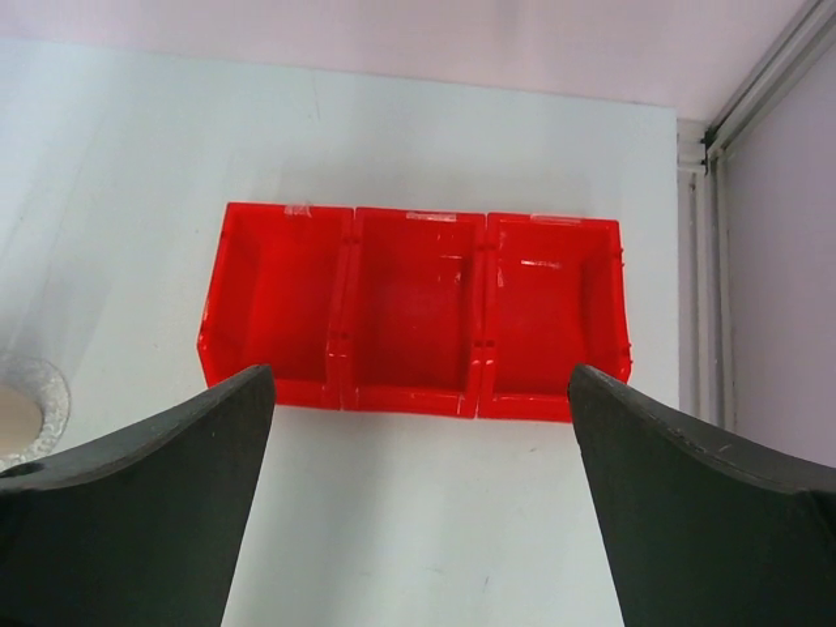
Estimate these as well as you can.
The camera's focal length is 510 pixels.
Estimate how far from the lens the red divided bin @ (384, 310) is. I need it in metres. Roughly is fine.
Approx. 0.52 m.

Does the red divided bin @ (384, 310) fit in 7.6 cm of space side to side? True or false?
False.

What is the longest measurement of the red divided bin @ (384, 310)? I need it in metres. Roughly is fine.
Approx. 0.36 m.

